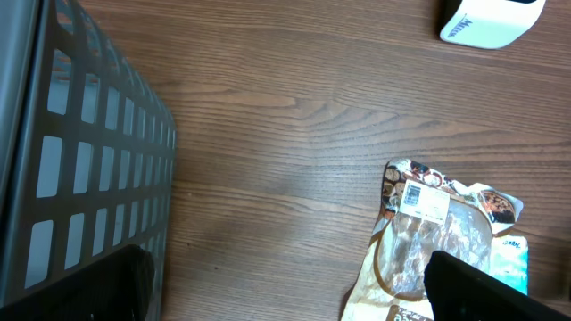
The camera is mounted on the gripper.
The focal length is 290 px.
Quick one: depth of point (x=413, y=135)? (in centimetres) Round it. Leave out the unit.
37

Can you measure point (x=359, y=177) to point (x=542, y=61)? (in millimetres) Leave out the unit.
291

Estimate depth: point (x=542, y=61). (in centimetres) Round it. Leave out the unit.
38

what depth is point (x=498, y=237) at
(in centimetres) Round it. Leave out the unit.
34

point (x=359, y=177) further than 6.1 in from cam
Yes.

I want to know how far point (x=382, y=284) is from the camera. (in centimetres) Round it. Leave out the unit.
35

